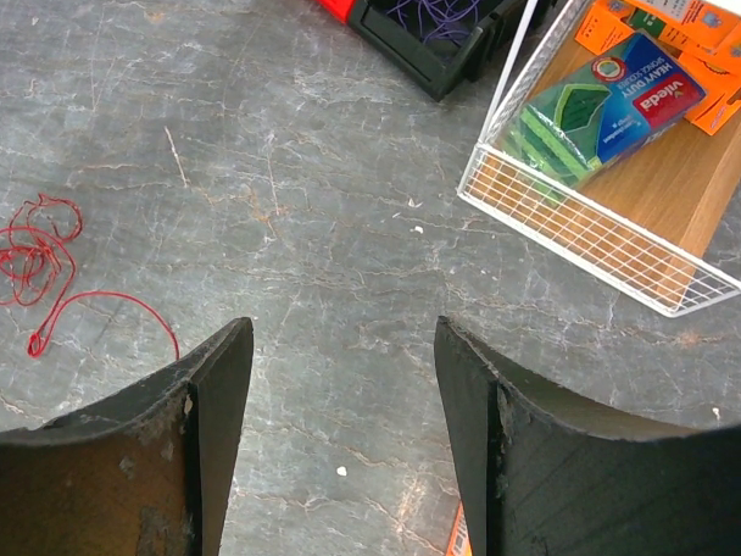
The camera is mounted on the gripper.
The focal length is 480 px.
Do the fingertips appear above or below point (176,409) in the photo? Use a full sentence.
In the photo, the fingertips are above point (176,409).
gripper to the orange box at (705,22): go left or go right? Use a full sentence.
The orange box at (705,22) lies to the gripper's right.
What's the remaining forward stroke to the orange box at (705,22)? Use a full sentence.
In the pointing direction, the distance still to close between the jaws and the orange box at (705,22) is 25.1 cm.
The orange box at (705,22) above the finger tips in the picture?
Yes.
